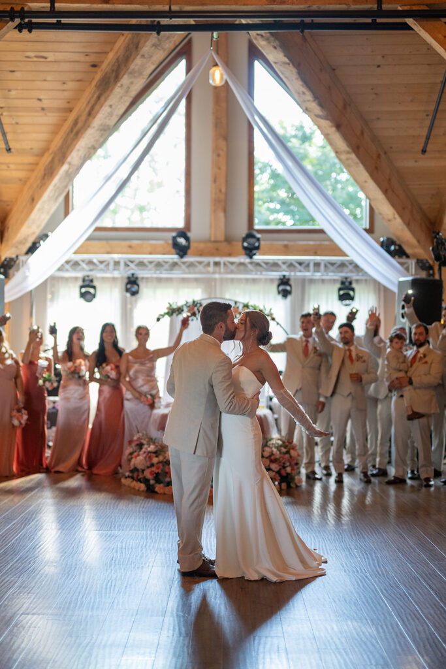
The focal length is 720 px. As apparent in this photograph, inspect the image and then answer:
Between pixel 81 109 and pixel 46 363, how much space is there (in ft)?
9.90

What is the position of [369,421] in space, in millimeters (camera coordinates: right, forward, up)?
(1748, 8625, -1034)

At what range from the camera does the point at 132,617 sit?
357 cm

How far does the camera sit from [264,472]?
429cm

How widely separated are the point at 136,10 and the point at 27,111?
2.74 metres

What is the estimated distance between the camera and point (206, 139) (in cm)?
1320

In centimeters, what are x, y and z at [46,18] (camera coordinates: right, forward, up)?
(-147, 601, 263)

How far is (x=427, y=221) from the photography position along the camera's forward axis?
34.0 feet

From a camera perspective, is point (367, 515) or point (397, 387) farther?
point (397, 387)

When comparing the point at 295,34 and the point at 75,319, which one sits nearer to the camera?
the point at 295,34

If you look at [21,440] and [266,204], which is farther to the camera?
[266,204]

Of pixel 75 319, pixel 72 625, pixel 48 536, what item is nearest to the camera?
pixel 72 625

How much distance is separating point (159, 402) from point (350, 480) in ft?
7.38

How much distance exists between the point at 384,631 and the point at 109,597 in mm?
1444

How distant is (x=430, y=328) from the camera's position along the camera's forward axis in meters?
8.41

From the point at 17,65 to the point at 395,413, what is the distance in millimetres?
5539

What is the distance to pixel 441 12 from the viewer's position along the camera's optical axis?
235 inches

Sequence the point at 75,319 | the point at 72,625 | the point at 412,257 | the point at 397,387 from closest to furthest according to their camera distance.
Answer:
the point at 72,625 → the point at 397,387 → the point at 412,257 → the point at 75,319

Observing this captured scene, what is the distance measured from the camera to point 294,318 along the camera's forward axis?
1333cm

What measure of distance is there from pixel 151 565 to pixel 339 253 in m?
9.48

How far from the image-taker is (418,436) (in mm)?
7422

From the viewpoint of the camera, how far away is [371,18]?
6.11 meters

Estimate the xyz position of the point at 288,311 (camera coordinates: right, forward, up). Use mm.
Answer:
(1219, 13344, 417)
